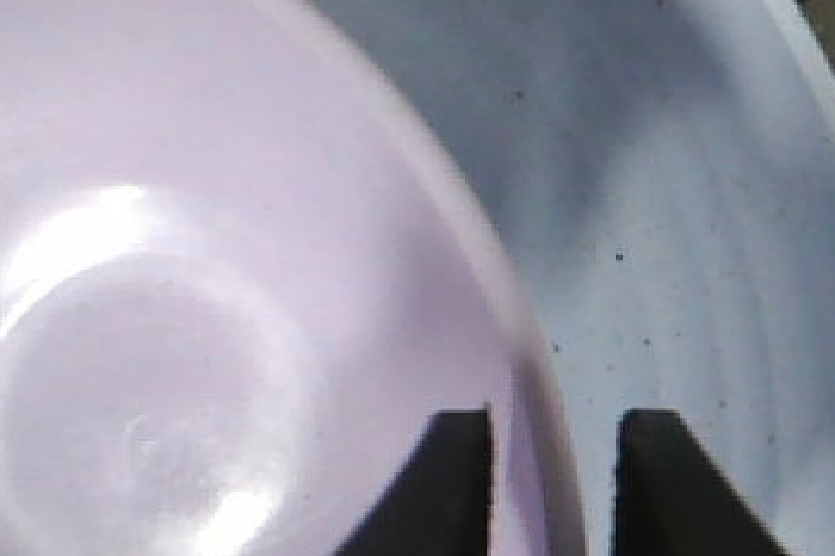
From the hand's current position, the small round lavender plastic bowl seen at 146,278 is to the left.
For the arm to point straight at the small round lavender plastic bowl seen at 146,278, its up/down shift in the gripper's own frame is 0.6 cm up.
